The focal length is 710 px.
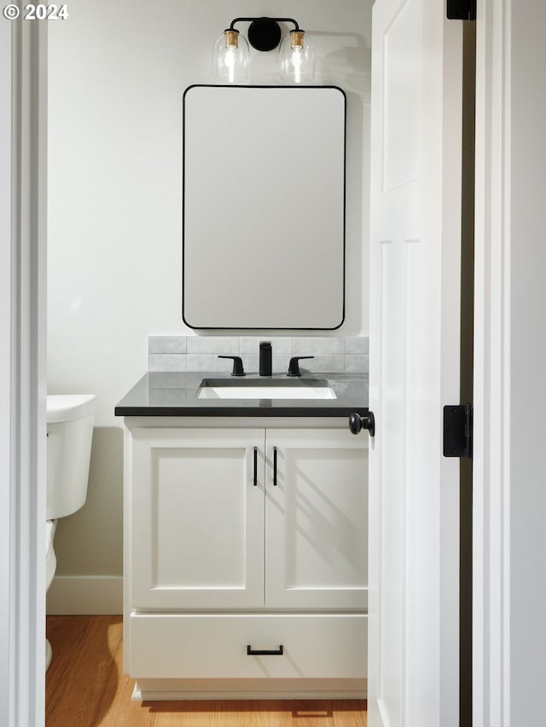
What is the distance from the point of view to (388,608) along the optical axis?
1538 mm

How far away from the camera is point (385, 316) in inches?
61.6

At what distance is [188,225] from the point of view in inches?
103

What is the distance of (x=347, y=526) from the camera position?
2.06 meters

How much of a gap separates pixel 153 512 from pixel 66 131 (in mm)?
1457

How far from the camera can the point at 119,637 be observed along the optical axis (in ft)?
8.33

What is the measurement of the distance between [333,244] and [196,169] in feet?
1.88

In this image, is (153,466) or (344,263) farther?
(344,263)

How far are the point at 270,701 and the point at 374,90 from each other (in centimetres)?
175

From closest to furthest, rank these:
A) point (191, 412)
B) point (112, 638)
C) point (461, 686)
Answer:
point (461, 686) → point (191, 412) → point (112, 638)

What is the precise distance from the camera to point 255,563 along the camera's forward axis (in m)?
2.05

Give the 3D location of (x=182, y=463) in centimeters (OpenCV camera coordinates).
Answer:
(-26, 29, 203)

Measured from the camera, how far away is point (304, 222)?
8.61 feet

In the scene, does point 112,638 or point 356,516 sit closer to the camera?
point 356,516

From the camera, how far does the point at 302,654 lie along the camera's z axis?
2.07 meters

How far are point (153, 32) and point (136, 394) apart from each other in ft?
4.45

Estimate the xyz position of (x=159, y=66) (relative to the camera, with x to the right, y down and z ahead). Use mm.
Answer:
(-413, -1087, 2586)

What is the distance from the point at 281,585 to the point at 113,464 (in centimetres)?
96

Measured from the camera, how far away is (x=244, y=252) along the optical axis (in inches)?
103

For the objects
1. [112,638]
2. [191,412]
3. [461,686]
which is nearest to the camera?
[461,686]

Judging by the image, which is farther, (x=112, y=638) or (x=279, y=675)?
(x=112, y=638)

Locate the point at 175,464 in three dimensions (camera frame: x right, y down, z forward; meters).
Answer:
(-0.28, 0.29, 2.03)

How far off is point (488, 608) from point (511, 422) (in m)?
0.29
